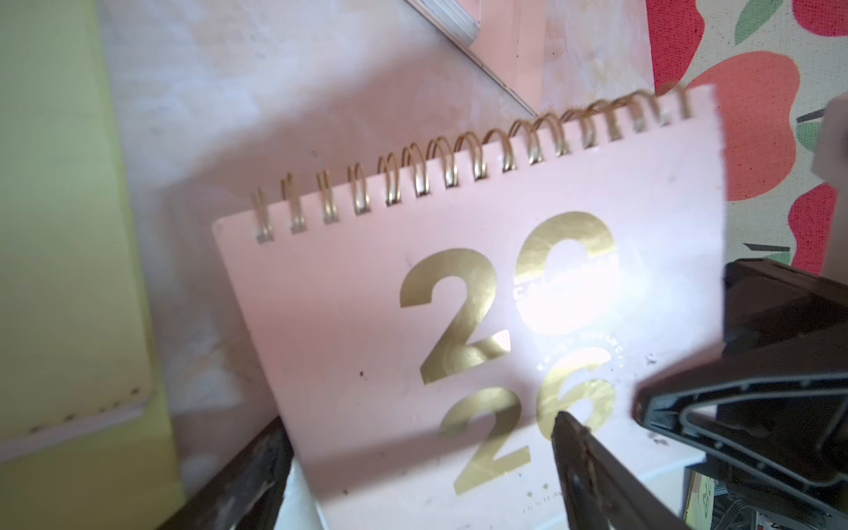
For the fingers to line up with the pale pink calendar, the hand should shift 14 millimeters to the right.
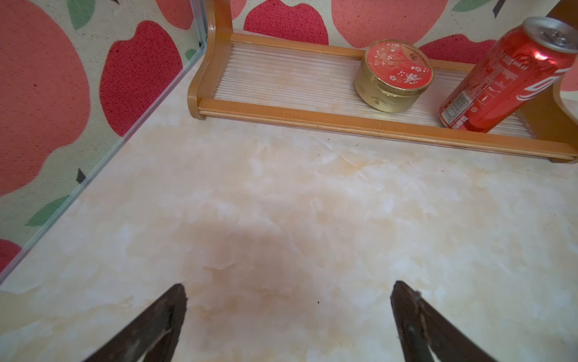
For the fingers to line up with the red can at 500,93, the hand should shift 233 millimeters to the right.
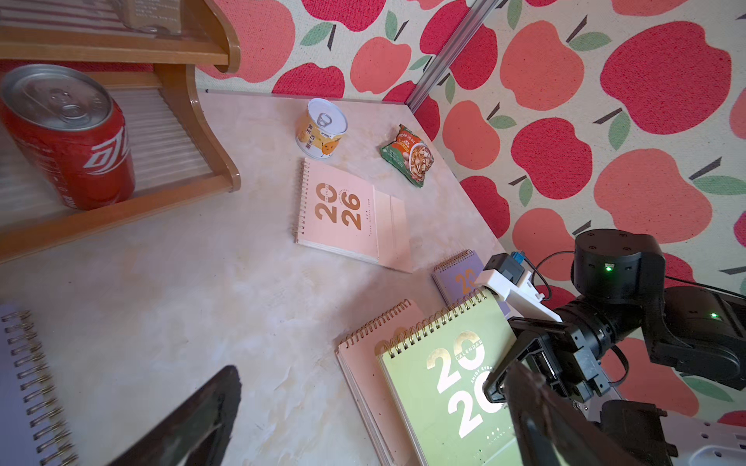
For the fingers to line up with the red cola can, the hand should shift 216 millimeters to the left.
